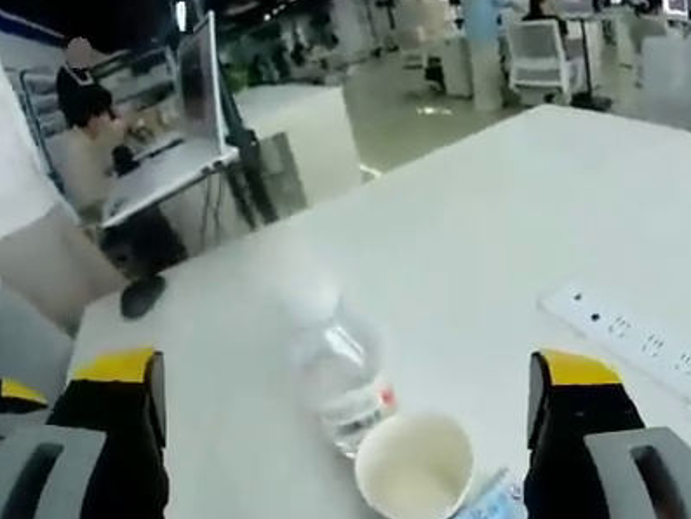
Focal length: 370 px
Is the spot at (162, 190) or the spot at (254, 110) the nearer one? the spot at (162, 190)
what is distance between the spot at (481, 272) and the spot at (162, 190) 49.4 centimeters
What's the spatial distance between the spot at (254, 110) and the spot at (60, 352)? 195.9 centimeters
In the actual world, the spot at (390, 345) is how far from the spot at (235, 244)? 38.6 centimeters
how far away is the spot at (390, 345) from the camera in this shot 36.8 centimeters
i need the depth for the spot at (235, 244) 64.5 centimeters
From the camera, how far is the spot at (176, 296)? 54.2 centimeters
